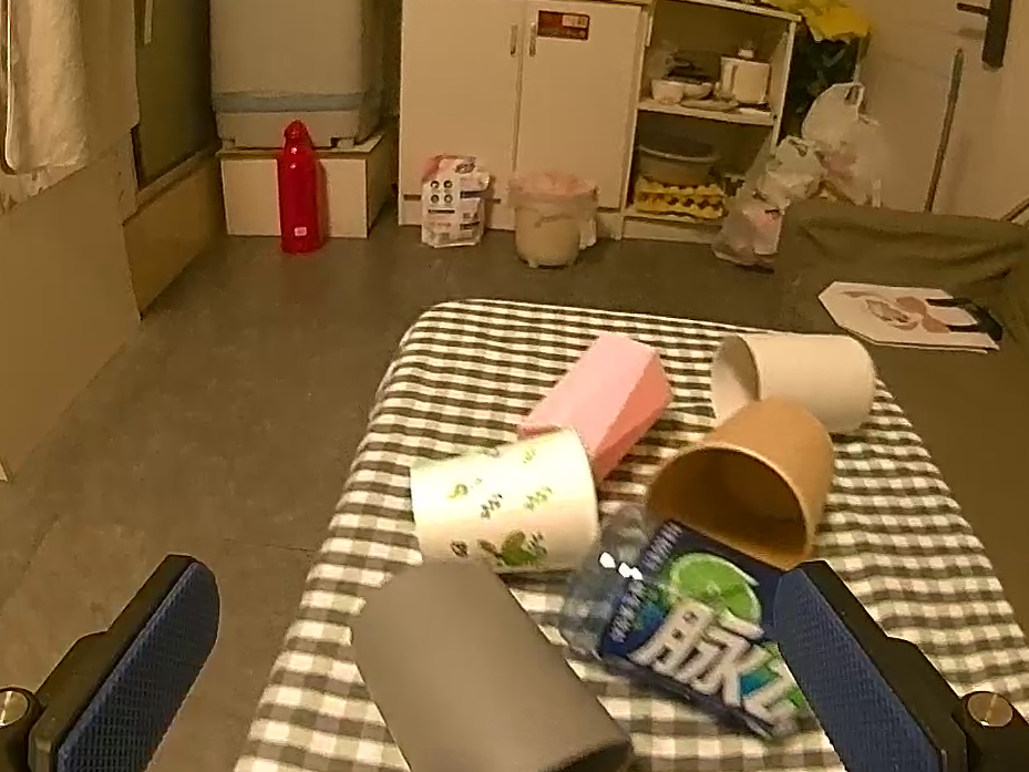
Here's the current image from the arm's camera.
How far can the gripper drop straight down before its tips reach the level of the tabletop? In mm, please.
162 millimetres
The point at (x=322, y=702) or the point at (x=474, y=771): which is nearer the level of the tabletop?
The point at (x=322, y=702)
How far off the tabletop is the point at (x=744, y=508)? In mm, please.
17 millimetres
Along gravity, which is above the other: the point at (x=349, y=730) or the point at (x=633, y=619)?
The point at (x=633, y=619)
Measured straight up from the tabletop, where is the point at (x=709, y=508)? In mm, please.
23 millimetres
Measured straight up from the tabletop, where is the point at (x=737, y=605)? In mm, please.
63 millimetres
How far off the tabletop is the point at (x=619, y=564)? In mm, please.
62 millimetres
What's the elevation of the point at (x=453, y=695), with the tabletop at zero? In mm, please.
61 millimetres
